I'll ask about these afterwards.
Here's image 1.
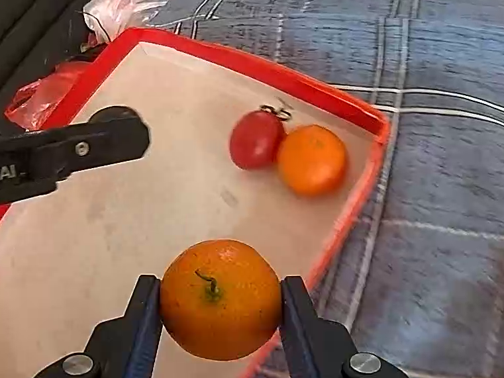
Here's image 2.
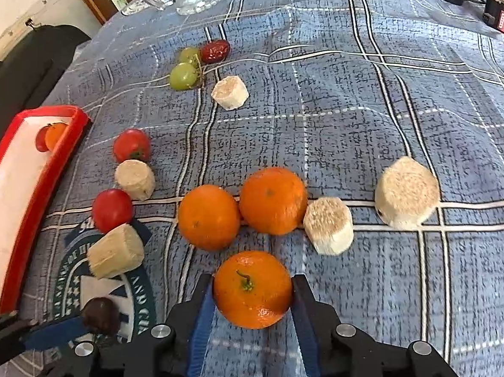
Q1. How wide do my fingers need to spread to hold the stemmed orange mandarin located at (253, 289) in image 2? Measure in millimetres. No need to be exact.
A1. 33 millimetres

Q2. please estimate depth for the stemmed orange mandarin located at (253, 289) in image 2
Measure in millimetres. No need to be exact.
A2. 102 millimetres

